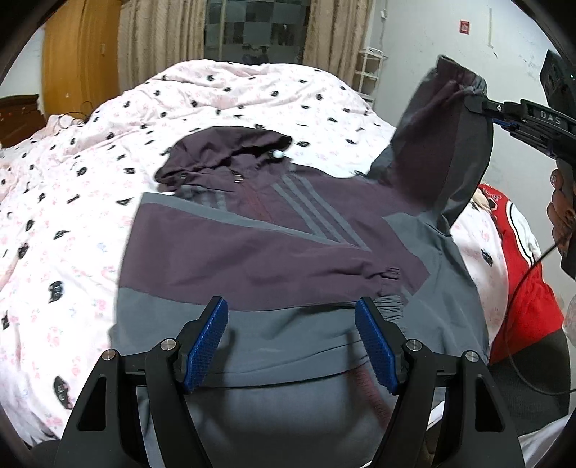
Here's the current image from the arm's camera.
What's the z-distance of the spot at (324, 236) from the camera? 231 millimetres.
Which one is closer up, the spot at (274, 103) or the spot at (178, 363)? The spot at (178, 363).
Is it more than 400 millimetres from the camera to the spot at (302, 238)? No.
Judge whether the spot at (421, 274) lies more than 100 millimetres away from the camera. Yes.
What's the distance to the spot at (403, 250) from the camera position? 226 millimetres.
